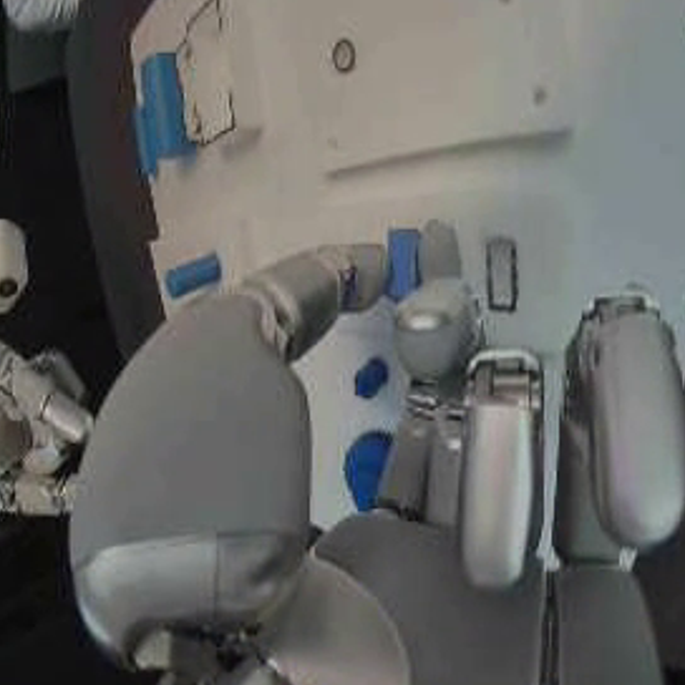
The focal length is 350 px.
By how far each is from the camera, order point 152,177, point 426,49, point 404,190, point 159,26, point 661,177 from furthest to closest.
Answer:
1. point 152,177
2. point 159,26
3. point 404,190
4. point 426,49
5. point 661,177

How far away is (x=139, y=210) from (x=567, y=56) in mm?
361

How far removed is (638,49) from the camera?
7.0 cm

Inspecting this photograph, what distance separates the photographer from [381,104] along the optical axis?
128 millimetres

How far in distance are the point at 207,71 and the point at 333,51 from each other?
8.8 cm

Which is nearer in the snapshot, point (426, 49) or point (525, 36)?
point (525, 36)

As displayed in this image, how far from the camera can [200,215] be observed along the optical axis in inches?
9.27

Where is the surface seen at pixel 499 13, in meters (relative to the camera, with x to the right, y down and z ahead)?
(0.054, -0.091, 0.090)

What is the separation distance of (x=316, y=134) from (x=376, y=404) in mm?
119

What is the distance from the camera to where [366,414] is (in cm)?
20.2

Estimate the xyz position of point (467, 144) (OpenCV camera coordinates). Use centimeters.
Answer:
(4.7, -6.0, 11.7)

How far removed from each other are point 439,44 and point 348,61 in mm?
42

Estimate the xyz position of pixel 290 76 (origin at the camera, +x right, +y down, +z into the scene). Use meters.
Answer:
(-0.028, -0.108, 0.156)

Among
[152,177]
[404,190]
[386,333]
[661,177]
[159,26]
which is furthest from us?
[152,177]

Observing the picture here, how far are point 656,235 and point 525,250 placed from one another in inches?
1.97

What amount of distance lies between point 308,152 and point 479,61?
0.300 feet

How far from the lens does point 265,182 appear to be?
18.8 centimetres

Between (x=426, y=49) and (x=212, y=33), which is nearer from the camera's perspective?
(x=426, y=49)

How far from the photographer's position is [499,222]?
11.9 centimetres

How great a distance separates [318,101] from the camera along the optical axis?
145mm

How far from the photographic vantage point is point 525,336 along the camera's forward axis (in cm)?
12.5

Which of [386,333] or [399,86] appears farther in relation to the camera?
[386,333]

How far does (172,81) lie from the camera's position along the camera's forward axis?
7.45 inches
